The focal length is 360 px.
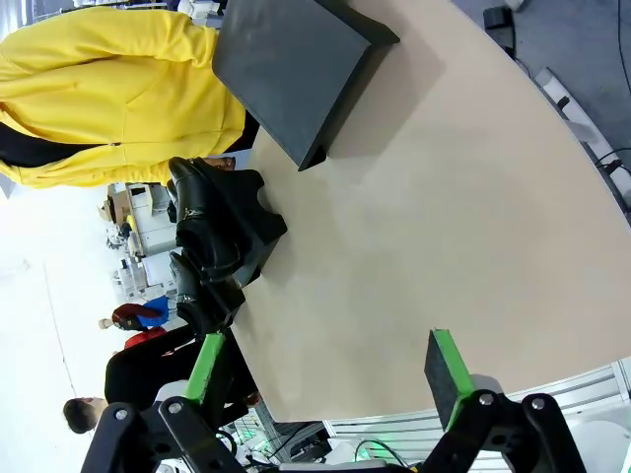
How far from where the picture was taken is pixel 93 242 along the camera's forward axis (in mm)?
4510

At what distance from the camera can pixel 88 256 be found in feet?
14.55

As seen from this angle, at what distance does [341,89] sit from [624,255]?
1.096 ft

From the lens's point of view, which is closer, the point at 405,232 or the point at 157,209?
the point at 405,232

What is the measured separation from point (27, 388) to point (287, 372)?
4.90 m

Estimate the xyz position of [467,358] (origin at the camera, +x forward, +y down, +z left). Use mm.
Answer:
(400, 141, -187)

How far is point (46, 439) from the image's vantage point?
329.7 centimetres

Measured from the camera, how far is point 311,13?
0.35 m

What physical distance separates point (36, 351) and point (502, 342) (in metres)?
5.43

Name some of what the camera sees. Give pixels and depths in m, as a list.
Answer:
- bare stand (291,64): 0.408 m

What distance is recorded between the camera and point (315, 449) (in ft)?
6.23

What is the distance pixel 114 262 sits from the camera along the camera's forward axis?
15.050 ft

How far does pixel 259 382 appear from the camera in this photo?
1.14 metres

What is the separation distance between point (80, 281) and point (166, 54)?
485.6cm

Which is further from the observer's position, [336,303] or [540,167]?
[336,303]

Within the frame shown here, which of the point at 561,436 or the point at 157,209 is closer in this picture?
the point at 561,436

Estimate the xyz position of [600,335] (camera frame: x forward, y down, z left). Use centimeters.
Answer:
(25.0, 8.6, -26.5)

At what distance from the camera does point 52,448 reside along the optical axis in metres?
3.28
